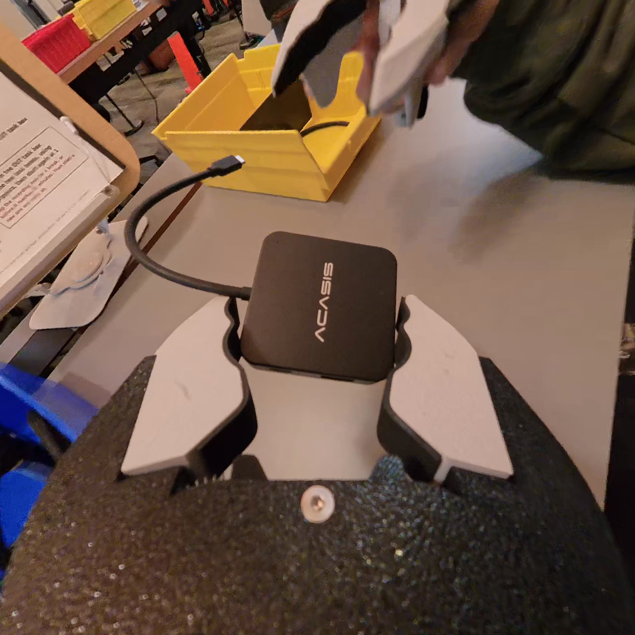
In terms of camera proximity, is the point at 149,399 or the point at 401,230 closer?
the point at 149,399

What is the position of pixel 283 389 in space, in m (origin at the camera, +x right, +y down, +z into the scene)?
(-0.034, 0.070, 0.267)

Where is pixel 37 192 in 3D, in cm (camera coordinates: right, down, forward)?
(-33.8, -15.1, 33.1)

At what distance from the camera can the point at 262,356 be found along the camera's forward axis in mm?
103

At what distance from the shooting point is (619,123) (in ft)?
0.740

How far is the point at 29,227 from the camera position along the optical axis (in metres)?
0.328

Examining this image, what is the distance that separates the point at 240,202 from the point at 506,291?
0.388m

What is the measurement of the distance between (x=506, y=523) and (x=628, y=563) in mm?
225

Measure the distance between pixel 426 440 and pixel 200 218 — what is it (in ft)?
1.601

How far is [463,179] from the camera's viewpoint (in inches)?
12.45

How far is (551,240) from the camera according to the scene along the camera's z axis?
0.822 ft

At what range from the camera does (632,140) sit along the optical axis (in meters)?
0.228

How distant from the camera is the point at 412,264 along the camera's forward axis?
286 millimetres

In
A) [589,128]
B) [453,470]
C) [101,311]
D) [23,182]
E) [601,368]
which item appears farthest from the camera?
[101,311]

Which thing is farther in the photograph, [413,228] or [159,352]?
[413,228]

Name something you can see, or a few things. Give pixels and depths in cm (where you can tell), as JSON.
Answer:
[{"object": "grey table", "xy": [487, 255], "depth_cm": 26.4}, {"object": "stand", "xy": [39, 188], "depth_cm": 33.2}, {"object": "yellow bin", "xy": [268, 160], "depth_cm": 34.3}, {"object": "loose plug", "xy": [228, 164], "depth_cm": 17.5}, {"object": "black cable", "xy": [321, 126]}, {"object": "black square switch", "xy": [321, 294], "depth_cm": 11.4}]

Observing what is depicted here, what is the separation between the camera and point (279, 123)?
0.430 m

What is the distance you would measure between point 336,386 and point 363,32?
277mm
